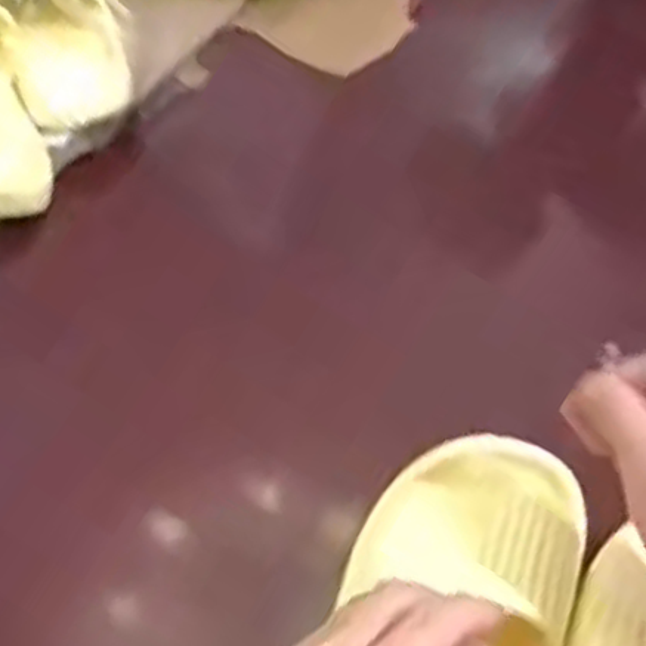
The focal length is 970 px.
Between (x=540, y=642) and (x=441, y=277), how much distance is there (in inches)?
28.88

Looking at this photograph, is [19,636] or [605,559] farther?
[19,636]

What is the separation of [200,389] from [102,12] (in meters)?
0.61

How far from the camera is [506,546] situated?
47.8 cm

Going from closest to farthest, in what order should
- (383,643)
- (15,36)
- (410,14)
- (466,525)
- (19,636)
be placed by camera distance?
(383,643)
(466,525)
(15,36)
(410,14)
(19,636)

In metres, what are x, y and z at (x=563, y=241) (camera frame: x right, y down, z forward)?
(0.244, -0.082, 1.019)

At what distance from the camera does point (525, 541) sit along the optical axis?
19.10 inches

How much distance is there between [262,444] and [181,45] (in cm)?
67.5

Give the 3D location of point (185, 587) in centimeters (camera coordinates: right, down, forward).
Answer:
(-20.2, 38.8, 141.0)

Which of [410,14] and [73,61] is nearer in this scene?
[73,61]

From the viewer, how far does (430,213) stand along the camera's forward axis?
1.17 m

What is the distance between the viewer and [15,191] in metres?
0.66

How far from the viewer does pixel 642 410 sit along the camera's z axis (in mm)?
414

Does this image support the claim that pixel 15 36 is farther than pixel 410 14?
No

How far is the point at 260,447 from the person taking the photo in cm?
139.4

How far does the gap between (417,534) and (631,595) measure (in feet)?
0.35

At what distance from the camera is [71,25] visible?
2.473 feet

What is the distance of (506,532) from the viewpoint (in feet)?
1.60

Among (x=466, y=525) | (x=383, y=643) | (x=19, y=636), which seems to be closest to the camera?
(x=383, y=643)

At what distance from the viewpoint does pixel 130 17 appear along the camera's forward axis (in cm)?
85.1

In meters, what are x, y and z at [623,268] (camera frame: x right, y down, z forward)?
(0.289, -0.053, 0.975)

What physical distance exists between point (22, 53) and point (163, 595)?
898 millimetres

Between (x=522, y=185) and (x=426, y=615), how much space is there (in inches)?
29.00
